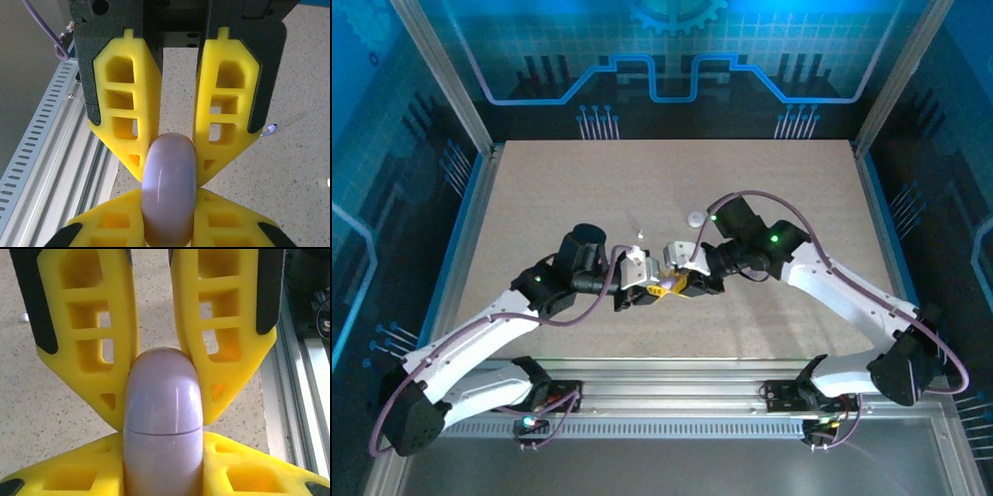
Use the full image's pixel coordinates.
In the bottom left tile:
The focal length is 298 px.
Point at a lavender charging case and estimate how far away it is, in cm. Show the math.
Pixel: (163, 464)
Edge pixels: (123, 435), (203, 435)
Span in pixels = 203 - 123 = 80 px
Real span ~ 1.9 cm
Depth = focal length * real span / span in pixels = 298 * 1.9 / 80 = 7.1 cm
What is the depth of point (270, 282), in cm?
7.5
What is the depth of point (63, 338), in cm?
7.8
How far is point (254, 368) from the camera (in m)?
0.083
